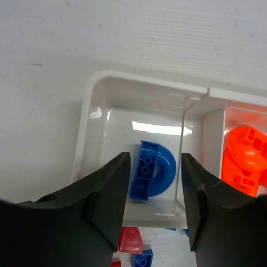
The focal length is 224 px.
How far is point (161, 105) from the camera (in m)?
0.19
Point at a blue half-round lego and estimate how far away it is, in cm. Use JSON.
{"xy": [152, 177], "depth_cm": 18.4}
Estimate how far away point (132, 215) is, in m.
0.16
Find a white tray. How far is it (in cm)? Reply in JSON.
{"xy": [154, 87], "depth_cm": 15.8}
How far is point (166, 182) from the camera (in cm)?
19.2
